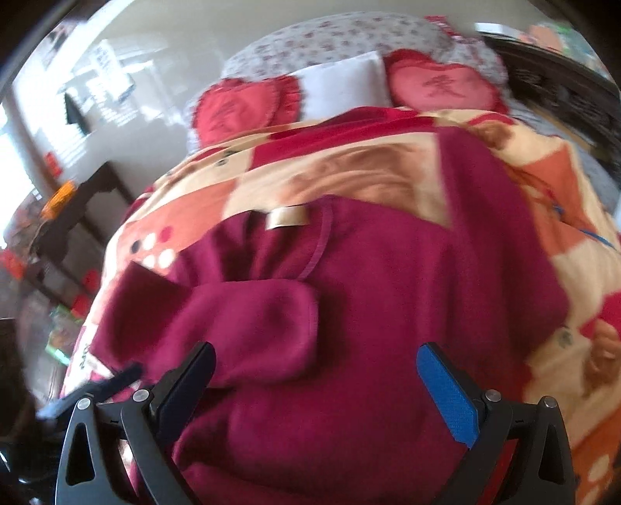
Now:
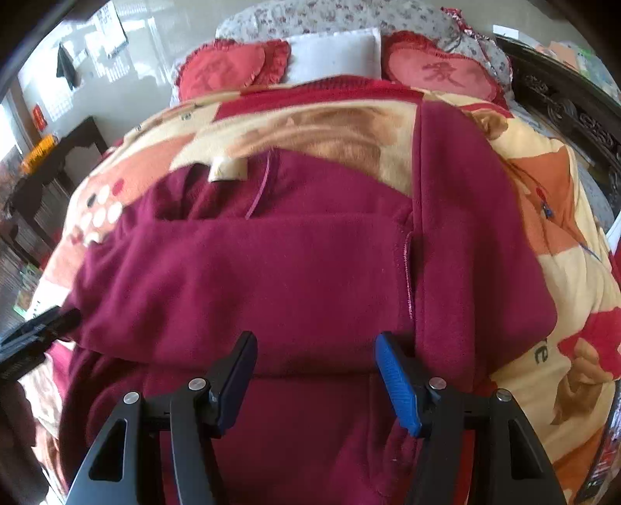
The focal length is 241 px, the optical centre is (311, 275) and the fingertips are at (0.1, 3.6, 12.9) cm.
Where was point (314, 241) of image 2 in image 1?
[375, 277]
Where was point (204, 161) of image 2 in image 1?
[258, 208]
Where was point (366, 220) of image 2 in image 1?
[417, 253]
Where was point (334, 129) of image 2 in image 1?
[371, 172]
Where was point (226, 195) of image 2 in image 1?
[290, 240]
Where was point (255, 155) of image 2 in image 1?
[311, 203]
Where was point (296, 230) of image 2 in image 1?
[363, 267]
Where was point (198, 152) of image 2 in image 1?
[248, 200]
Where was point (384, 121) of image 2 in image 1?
[411, 158]
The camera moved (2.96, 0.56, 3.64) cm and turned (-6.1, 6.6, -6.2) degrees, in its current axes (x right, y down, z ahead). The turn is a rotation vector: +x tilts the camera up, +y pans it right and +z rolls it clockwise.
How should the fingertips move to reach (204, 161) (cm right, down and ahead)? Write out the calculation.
Match in image 1: (258, 208)
Lens distortion: too large to triangulate
Estimated depth ≈ 20.8 cm
Right of the camera ≈ -11.0 cm
Down from the camera ≈ -11.8 cm
Offset = (right, down, depth) - fingertips = (-11.0, -11.8, 20.8) - (0.1, 3.6, 12.9) = (-11.1, -15.4, 7.9) cm
Between the fingers? no
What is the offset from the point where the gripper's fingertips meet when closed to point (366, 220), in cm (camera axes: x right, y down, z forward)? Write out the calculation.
Match in image 1: (417, 253)
Lens distortion: too large to triangulate
Estimated depth ≈ 14.0 cm
Right of the camera ≈ 3.3 cm
Down from the camera ≈ -3.4 cm
Offset = (right, down, depth) - fingertips = (3.3, -3.4, 14.0) - (0.1, 3.6, 12.9) = (3.2, -7.0, 1.1) cm
Between the fingers? no
